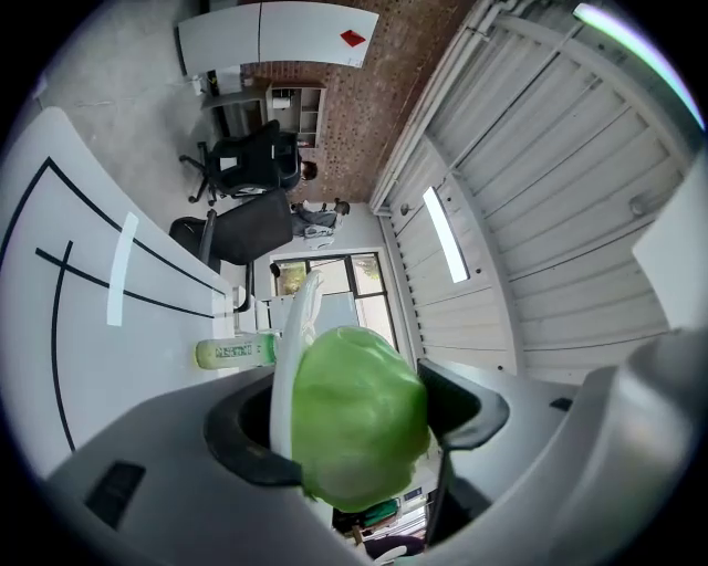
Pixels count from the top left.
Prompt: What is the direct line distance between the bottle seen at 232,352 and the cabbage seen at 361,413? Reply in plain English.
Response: It's about 306mm.

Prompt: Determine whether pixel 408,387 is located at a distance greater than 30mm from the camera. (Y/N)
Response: Y

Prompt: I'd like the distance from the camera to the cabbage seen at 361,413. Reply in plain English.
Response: Estimated at 78mm.

